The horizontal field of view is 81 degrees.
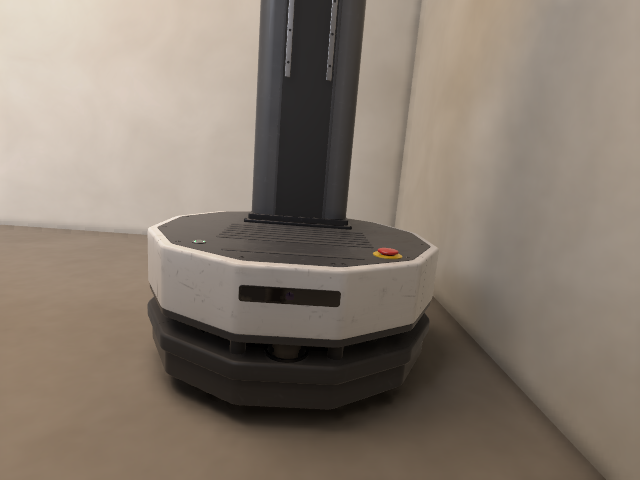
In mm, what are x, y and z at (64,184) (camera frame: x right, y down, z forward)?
(-1170, -254, 1713)

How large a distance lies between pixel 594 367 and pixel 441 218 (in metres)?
0.698

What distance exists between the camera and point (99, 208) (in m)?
1.740

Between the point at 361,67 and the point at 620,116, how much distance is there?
128.8cm

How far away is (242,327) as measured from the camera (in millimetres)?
521

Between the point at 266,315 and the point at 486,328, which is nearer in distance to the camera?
the point at 266,315

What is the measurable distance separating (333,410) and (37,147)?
181.0cm

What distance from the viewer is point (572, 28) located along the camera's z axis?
0.645 m

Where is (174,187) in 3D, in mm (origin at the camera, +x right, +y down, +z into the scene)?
(-674, -243, 1731)

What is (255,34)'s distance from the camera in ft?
5.289

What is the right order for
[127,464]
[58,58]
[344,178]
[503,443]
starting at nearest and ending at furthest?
[127,464] < [503,443] < [344,178] < [58,58]

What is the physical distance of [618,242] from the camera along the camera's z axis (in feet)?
1.706

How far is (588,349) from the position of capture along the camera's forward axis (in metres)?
0.560

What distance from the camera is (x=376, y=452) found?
0.528 metres

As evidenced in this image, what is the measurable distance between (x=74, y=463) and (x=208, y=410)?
0.584 ft

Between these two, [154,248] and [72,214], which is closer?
[154,248]

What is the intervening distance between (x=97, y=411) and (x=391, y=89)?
159.2 centimetres

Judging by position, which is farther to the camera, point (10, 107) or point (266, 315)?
point (10, 107)

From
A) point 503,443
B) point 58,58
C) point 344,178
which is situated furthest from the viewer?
point 58,58

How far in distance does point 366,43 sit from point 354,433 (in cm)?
157.8

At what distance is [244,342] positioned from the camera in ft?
1.819

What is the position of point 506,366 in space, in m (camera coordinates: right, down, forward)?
(0.385, 0.261, 0.772)

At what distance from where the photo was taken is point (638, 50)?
51.0 centimetres
